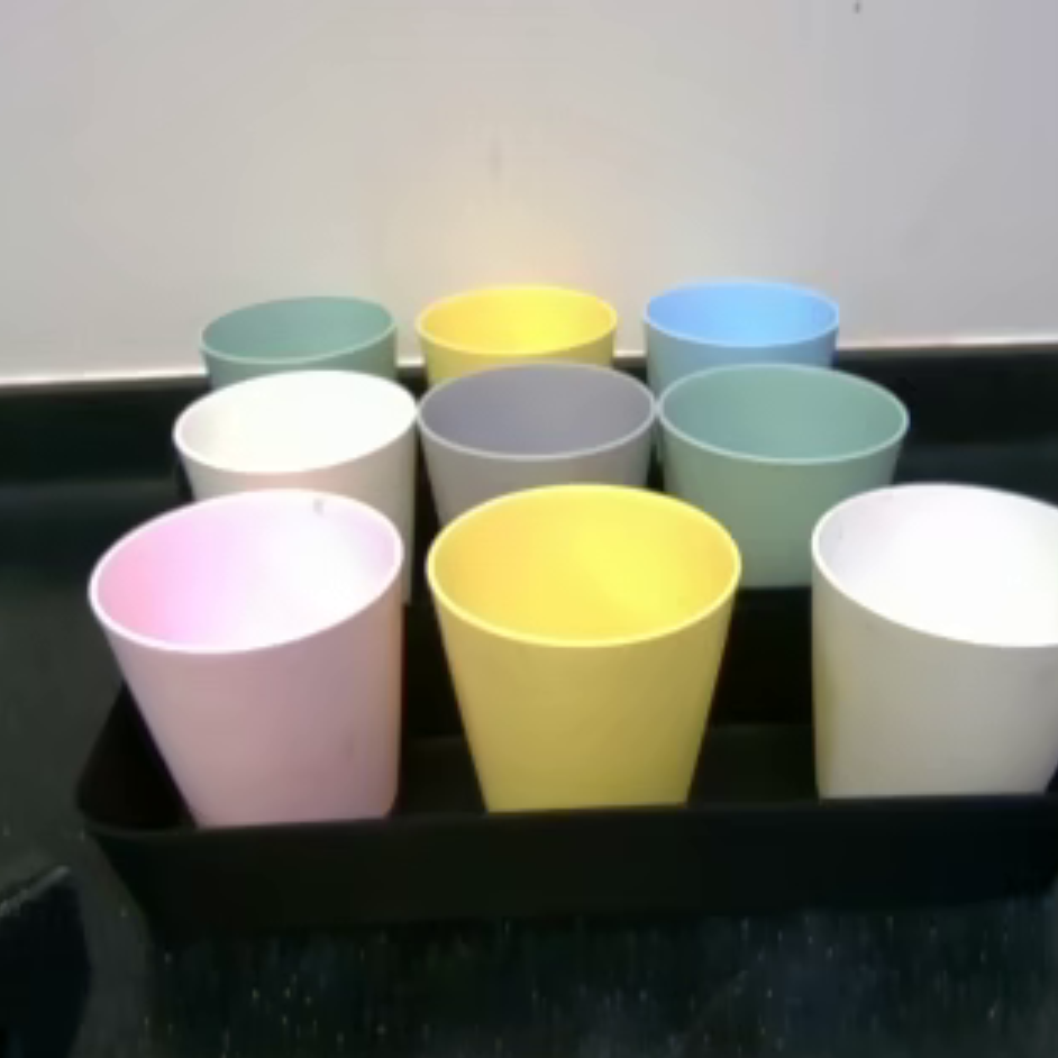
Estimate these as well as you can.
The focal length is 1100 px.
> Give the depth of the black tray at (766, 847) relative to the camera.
26.7 centimeters
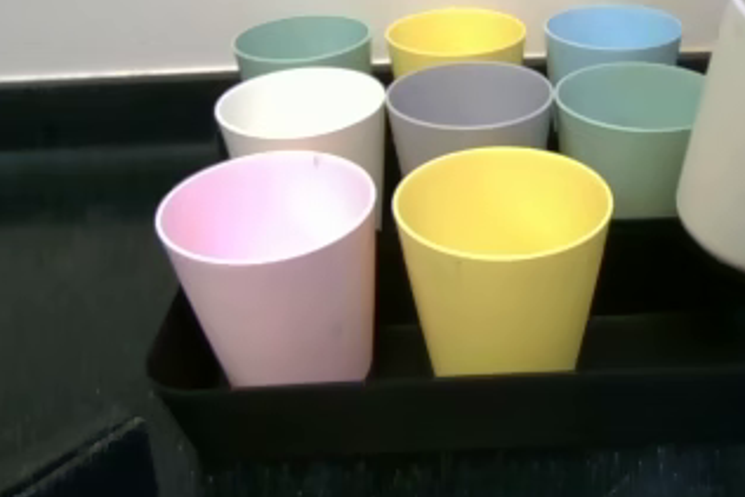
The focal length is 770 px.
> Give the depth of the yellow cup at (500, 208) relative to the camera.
30.2 centimeters
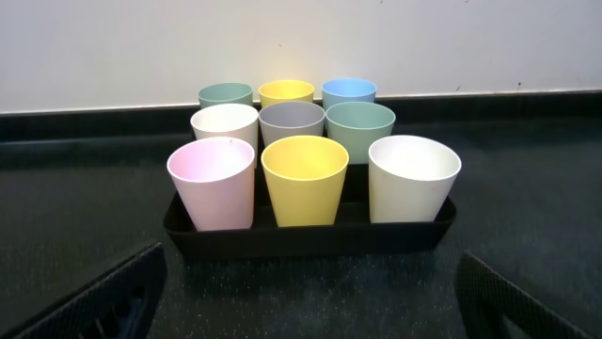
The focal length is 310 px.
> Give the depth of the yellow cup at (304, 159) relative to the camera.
30.2 centimeters
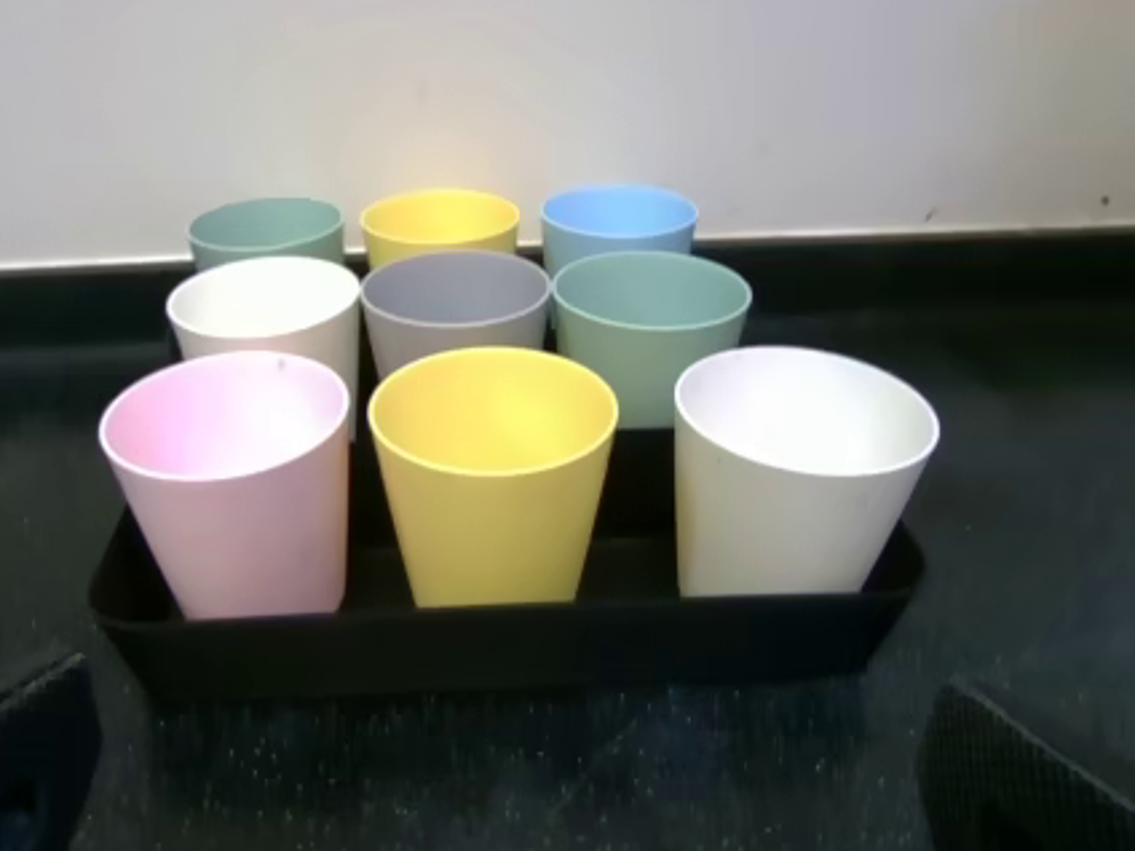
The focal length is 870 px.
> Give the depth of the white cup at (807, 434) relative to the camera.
29.6 centimeters
